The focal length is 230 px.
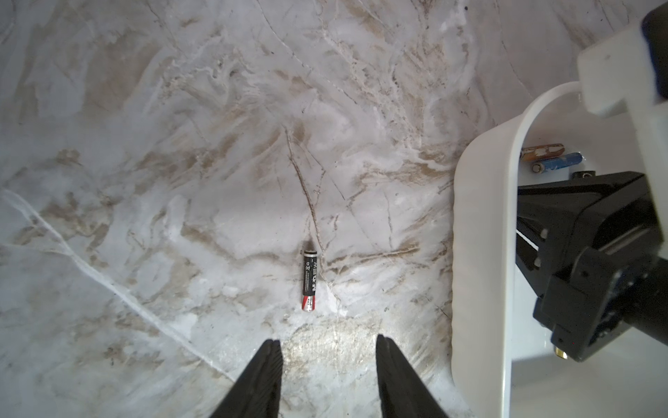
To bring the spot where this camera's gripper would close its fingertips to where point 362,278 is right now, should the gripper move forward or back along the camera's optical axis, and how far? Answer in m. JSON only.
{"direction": "forward", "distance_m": 0.095}

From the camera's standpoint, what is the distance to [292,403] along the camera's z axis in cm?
18.7

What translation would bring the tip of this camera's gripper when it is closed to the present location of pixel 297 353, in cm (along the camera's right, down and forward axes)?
(-2.5, 5.0, 8.9)

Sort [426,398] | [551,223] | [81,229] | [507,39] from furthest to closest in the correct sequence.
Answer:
1. [507,39]
2. [81,229]
3. [551,223]
4. [426,398]

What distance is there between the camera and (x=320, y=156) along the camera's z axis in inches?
7.02

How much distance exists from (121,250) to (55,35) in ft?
0.43

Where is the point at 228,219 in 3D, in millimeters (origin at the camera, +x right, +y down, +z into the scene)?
(-74, 1, 170)

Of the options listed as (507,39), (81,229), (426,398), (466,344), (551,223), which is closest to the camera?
(426,398)

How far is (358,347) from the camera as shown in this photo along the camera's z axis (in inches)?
7.60

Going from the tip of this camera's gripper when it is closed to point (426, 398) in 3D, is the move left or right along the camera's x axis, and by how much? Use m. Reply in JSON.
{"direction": "right", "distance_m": 0.026}

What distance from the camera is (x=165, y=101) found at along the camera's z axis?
6.23 inches

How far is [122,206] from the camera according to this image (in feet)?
0.52

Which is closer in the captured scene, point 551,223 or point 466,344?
point 551,223

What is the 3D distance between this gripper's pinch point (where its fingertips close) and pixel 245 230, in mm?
107

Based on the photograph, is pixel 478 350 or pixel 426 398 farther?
pixel 478 350

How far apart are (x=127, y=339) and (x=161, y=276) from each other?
0.05 m

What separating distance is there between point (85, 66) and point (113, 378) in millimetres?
196

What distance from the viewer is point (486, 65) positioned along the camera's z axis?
198 millimetres

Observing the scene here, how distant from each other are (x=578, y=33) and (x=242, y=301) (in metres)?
0.36

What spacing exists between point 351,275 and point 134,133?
0.18 meters

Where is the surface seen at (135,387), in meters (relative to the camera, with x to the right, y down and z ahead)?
(-0.138, 0.113, 0.166)

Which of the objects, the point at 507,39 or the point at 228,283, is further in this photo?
the point at 507,39

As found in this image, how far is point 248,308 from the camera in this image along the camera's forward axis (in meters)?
0.18

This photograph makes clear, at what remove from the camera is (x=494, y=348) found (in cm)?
14.8

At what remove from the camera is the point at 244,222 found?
172 millimetres

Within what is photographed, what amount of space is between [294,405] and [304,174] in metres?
0.17

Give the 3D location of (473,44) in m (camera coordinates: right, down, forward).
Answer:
(0.119, -0.134, 0.194)
